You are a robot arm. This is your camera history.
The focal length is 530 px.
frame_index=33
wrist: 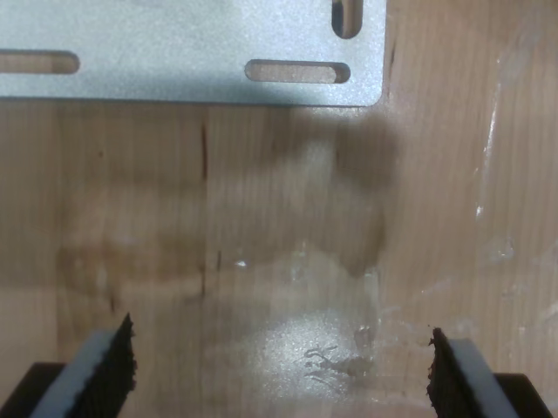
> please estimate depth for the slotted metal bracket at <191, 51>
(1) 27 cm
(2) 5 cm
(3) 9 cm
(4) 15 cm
(4) 15 cm
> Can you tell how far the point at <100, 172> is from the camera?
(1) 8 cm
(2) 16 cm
(2) 16 cm
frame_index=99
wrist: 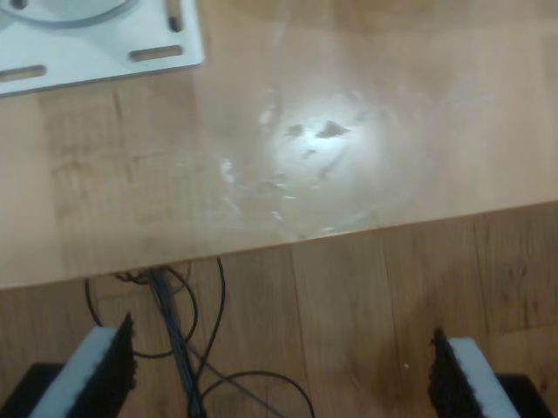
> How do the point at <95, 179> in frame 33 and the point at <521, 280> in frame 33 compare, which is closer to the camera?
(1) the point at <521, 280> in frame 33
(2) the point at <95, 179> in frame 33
(2) the point at <95, 179> in frame 33
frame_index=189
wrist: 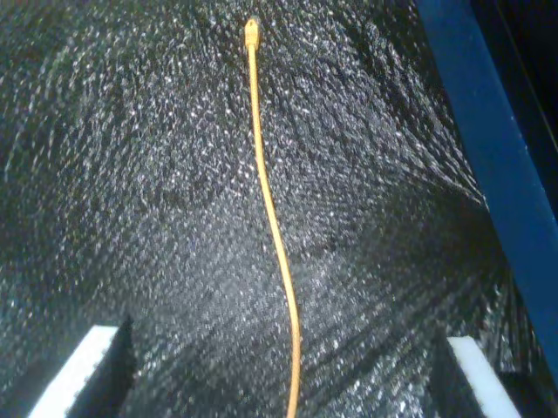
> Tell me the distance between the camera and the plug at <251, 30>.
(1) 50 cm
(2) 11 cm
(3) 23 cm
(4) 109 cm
(1) 50 cm
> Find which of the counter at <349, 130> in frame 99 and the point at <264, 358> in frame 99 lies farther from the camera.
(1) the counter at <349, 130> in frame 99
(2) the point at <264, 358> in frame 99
(2) the point at <264, 358> in frame 99
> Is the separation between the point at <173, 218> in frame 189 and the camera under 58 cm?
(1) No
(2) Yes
(2) Yes
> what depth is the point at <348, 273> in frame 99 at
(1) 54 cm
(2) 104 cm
(2) 104 cm
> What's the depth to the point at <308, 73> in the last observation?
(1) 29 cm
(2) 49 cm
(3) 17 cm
(2) 49 cm
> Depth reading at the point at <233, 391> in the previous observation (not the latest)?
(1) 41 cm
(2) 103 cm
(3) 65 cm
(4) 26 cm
(2) 103 cm
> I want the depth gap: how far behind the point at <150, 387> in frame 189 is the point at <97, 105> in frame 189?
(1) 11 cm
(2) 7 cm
(2) 7 cm
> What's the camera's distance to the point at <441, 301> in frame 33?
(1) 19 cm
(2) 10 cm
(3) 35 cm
(1) 19 cm
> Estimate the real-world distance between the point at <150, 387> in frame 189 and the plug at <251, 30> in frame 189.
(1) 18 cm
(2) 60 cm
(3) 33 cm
(3) 33 cm
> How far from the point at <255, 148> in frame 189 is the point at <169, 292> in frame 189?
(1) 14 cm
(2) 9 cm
(1) 14 cm
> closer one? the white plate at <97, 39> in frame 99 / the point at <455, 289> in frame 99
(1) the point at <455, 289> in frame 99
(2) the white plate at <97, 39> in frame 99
(2) the white plate at <97, 39> in frame 99
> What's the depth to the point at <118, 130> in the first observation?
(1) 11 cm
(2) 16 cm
(2) 16 cm
